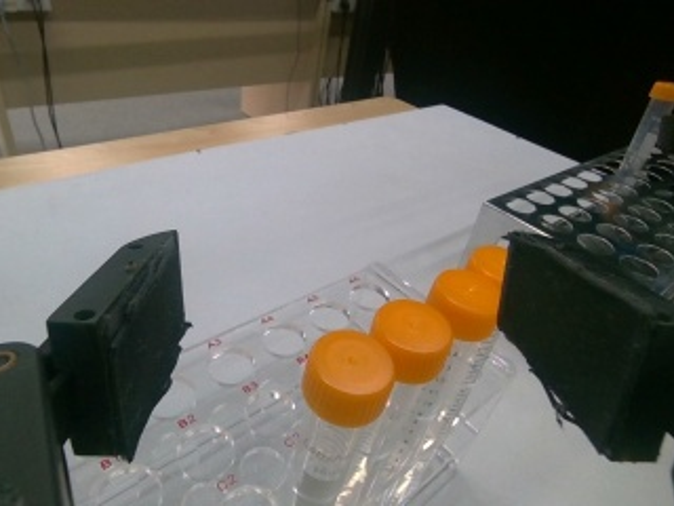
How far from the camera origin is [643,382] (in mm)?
71

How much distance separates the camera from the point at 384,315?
122 mm

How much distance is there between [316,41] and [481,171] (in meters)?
1.519

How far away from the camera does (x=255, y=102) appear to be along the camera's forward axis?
2.324m

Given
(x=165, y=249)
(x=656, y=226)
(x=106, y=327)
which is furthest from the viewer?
(x=656, y=226)

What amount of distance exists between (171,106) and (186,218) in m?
2.262

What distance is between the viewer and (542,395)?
27.0 centimetres

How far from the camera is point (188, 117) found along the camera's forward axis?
226.0 cm

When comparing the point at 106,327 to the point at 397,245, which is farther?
the point at 397,245

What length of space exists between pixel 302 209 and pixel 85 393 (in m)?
0.334

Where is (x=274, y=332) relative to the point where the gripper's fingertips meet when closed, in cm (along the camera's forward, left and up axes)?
(7.0, 2.4, -3.0)

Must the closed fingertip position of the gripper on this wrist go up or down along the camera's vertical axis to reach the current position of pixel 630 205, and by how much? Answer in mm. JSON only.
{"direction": "up", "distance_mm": 33}

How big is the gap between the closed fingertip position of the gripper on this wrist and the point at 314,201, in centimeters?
30.1

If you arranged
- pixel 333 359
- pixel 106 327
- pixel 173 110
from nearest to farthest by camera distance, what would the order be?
pixel 106 327 < pixel 333 359 < pixel 173 110

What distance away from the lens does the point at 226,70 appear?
164.8 centimetres

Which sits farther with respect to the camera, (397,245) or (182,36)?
(182,36)

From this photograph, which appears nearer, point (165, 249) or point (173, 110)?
point (165, 249)

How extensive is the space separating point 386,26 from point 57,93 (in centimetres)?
107.8

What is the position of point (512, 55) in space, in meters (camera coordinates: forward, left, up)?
(1.219, -0.449, 0.508)

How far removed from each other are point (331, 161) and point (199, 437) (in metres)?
0.377

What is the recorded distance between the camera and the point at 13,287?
0.265 meters

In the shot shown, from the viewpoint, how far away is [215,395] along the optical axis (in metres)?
0.154

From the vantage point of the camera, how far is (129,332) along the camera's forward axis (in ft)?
0.219

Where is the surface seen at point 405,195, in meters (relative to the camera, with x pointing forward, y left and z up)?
(0.445, -0.064, 0.055)

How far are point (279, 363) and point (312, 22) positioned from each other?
184.7 cm

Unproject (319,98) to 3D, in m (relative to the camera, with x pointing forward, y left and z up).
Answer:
(1.944, 0.080, 0.658)

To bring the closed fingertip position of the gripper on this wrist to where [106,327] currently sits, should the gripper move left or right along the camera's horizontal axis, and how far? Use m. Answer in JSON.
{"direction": "left", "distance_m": 0.032}
